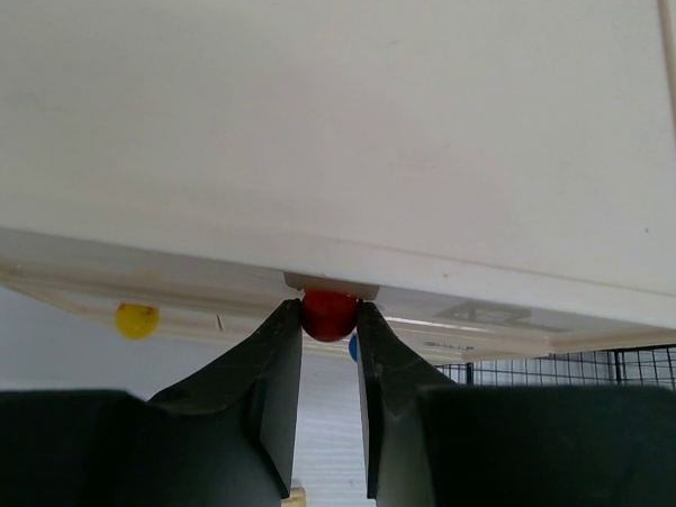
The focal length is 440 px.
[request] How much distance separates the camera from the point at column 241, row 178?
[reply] Estimated at 10.7 cm.
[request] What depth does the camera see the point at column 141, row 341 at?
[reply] It's 31.1 cm away.
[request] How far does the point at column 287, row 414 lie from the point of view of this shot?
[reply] I'd estimate 11.4 cm.
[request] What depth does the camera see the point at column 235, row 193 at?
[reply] The depth is 10.6 cm.
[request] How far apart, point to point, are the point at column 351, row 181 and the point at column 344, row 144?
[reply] Approximately 1.1 cm.
